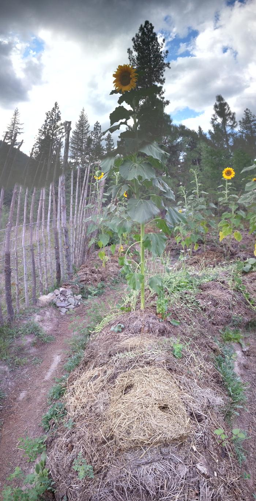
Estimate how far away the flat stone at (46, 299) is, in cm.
382.4
